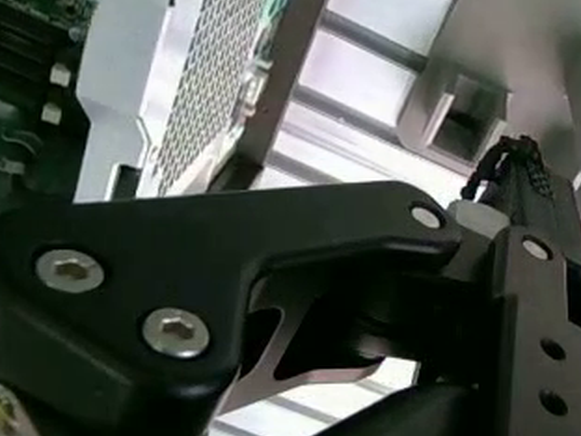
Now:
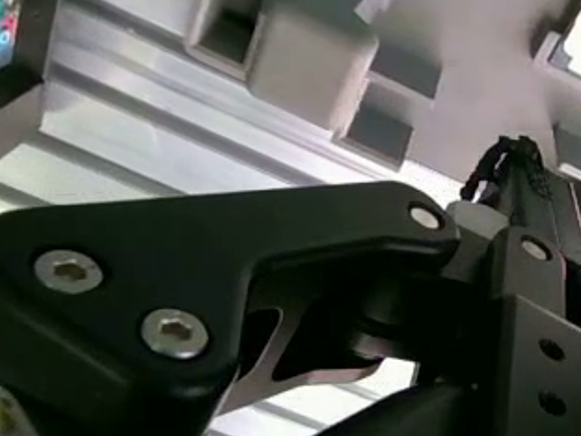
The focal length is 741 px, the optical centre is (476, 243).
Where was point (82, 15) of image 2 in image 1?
[299, 106]
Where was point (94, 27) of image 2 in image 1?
[308, 116]
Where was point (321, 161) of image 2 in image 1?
hidden
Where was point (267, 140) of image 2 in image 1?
hidden
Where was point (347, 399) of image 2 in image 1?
out of view
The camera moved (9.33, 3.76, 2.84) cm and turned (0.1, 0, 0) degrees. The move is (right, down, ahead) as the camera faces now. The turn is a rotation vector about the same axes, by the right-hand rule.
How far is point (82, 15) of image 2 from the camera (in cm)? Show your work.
In image 1: (299, 106)
Lens distortion: small
Corrected for the turn = (299, 106) rotated by (-0.1, 0, 0) degrees = (299, 107)
Parallax in x = 299 - 82 = 217 px
Pixels from centre = 299 - 476 = -177 px
Depth = (focal length * move right - pixels from centre * move ahead) / parallax = (741 * 9.33 - (-177) * 2.84) / 217 = (6913.53 - (-502.68)) / 217 = 7416.21 / 217 = 34.2 cm
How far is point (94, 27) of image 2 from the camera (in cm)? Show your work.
In image 1: (308, 116)
Lens distortion: small
Corrected for the turn = (308, 116) rotated by (-0.1, 0, 0) degrees = (308, 117)
Parallax in x = 308 - 94 = 214 px
Pixels from centre = 308 - 476 = -168 px
Depth = (focal length * move right - pixels from centre * move ahead) / parallax = (741 * 9.33 - (-168) * 2.84) / 214 = (6913.53 - (-477.12)) / 214 = 7390.65 / 214 = 34.5 cm
